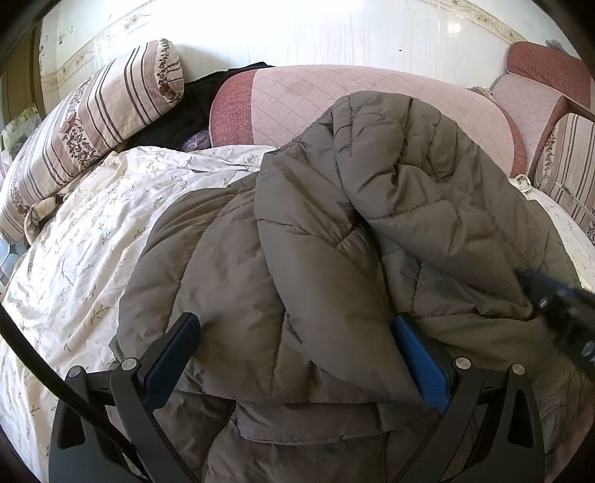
**depth of the point at (401, 343)
Answer in cm.**
Around 9 cm.

**From where the camera sits, does the point at (479, 262) lie nearer than the point at (345, 117)? Answer yes or no.**
yes

**distance camera the point at (200, 307)
Answer in cm.**
Maybe 11 cm.

**Is the point at (396, 75) nearer to the camera than the point at (216, 331), or the other way round?**
I'd say the point at (216, 331).

**Depth of the point at (382, 232) from the viewer in cm?**
It's about 11 cm away.

**Measure the straight-line distance from the point at (382, 232) to the point at (401, 343). Answer in cm.**
About 5 cm apart.

